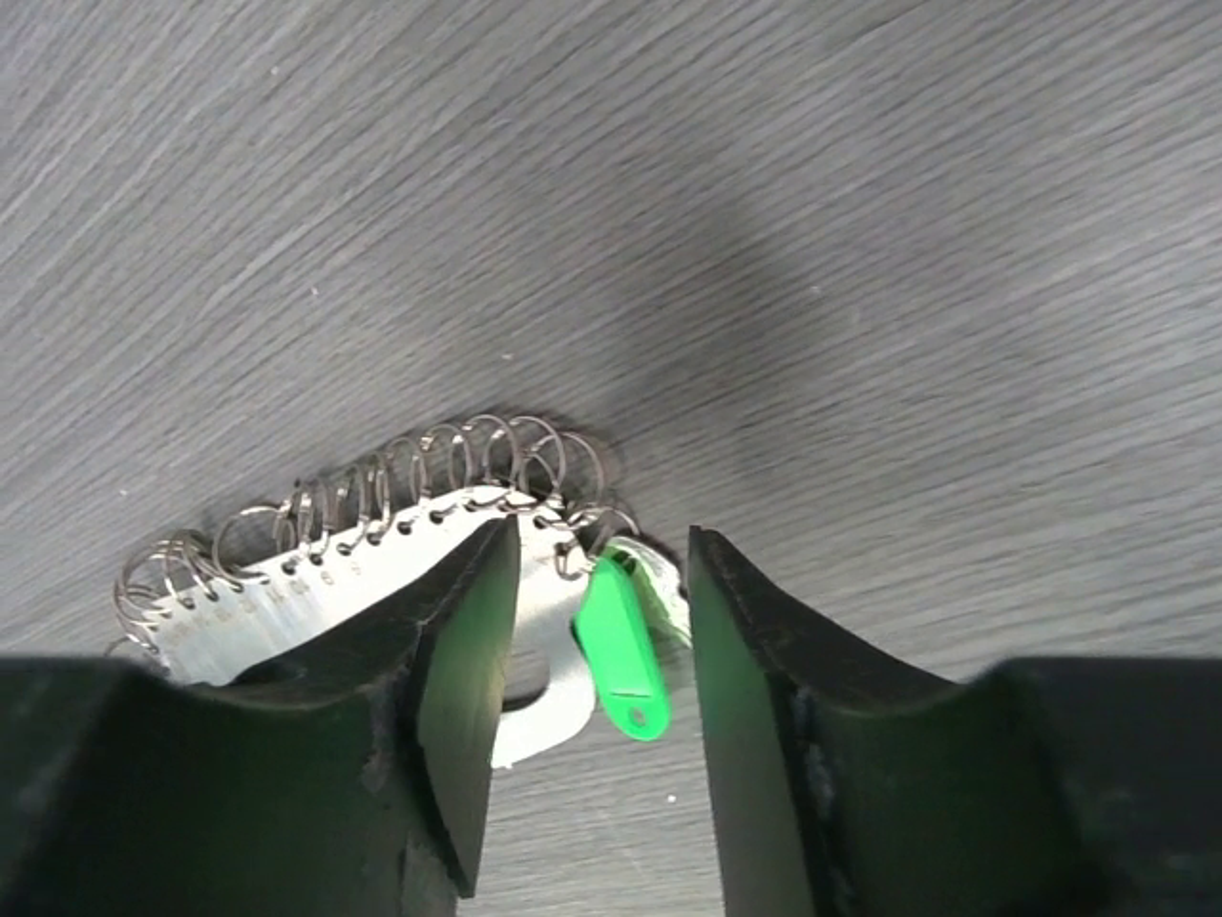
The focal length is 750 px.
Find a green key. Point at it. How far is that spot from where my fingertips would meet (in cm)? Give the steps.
Where the fingertips would meet: pixel (599, 548), depth ~ 14.9 cm
Green key: pixel (613, 635), depth ~ 18.0 cm
Forward = object depth - fingertip depth = 18.0 - 14.9 = 3.1 cm
Right of the fingertips ~ 0.3 cm
Down from the fingertips ~ 2.5 cm
Total distance = sqrt(forward**2 + right**2 + down**2) = sqrt(3.1**2 + 0.3**2 + 2.5**2) = 4.0 cm
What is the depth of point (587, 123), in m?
0.149
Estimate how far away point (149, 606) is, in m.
0.233
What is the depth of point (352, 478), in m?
0.200
